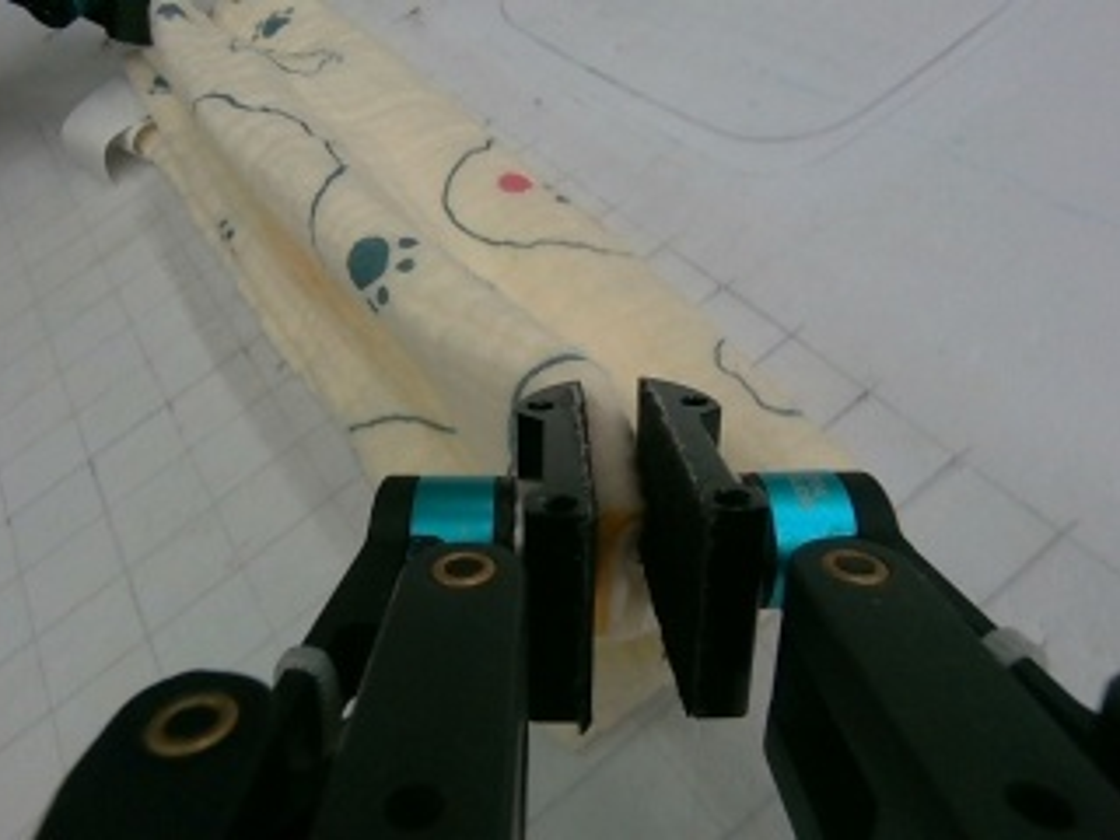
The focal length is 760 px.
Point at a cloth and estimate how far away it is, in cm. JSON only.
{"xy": [446, 292], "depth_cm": 14.7}
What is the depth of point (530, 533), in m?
0.08
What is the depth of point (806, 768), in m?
0.07
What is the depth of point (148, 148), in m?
0.26
